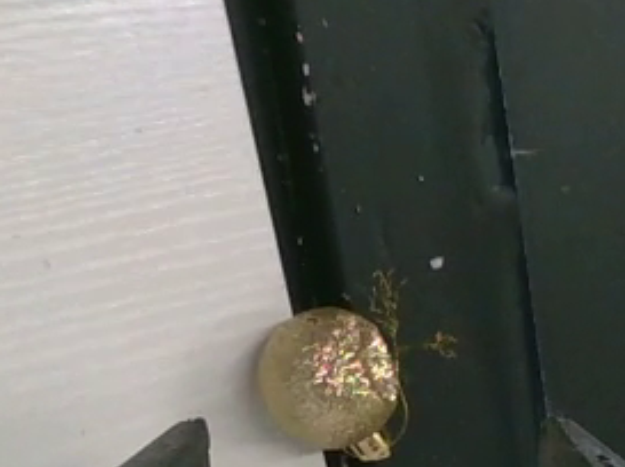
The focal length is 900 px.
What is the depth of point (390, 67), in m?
0.253
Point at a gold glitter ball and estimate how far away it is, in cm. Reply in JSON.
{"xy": [328, 371], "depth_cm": 23.5}
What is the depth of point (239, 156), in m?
0.241
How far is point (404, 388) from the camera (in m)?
0.270
